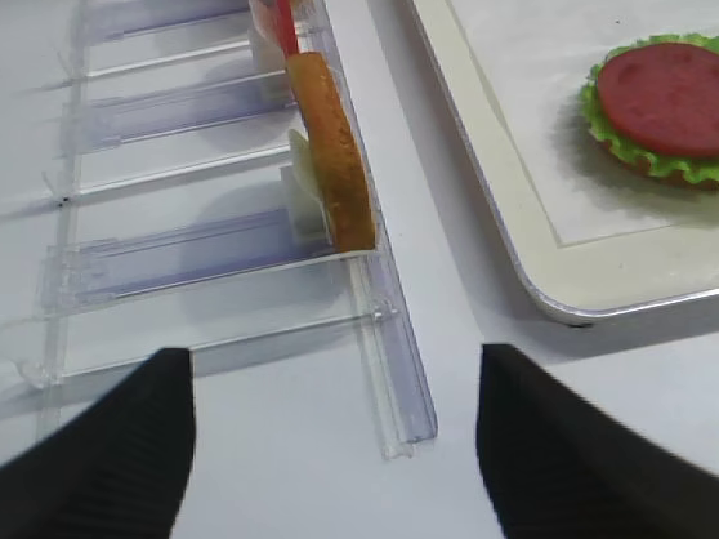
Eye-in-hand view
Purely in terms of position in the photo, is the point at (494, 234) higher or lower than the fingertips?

Higher.

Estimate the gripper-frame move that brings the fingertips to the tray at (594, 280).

Right by 12.9 cm, down by 5.9 cm, forward by 17.7 cm.

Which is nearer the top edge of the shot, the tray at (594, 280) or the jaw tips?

The tray at (594, 280).

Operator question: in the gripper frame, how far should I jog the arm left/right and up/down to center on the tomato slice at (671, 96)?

Right by 17.9 cm, up by 2.1 cm.

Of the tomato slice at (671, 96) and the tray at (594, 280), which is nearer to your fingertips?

The tray.

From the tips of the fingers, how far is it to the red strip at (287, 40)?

26.9 cm.

